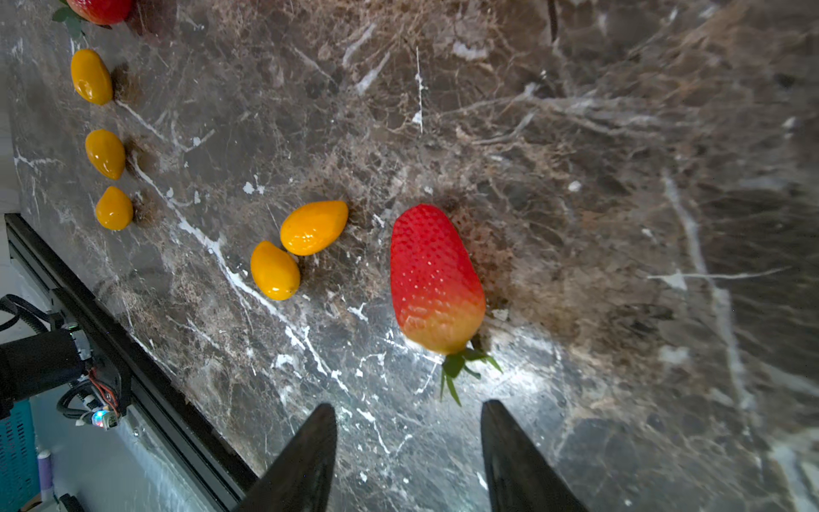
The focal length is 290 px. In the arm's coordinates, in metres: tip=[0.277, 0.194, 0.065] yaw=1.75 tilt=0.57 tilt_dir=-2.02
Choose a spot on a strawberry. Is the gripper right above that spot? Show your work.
Strawberry: pixel (439, 301)
Going straight down, the gripper lands at: (440, 368)
Offset right in the image ≈ 0.003 m
Offset up in the image ≈ 0.031 m
Image right, in the arm's axes = (cos(yaw), sin(yaw)) = (cos(1.75), sin(1.75)) = (-0.178, 0.984)
Image up, in the arm's axes = (-sin(yaw), cos(yaw)) = (-0.984, -0.178)
Move = offset right * image right + offset up * image up = 0.003 * (-0.178, 0.984) + 0.031 * (-0.984, -0.178) = (-0.031, -0.003) m
New position = tip + move = (0.277, 0.194) + (-0.031, -0.003) = (0.246, 0.191) m
Length of the move = sqrt((-0.031)^2 + (-0.003)^2) = 0.031 m
Lined up (within 0.02 m)? 0.031 >= 0.02, so no
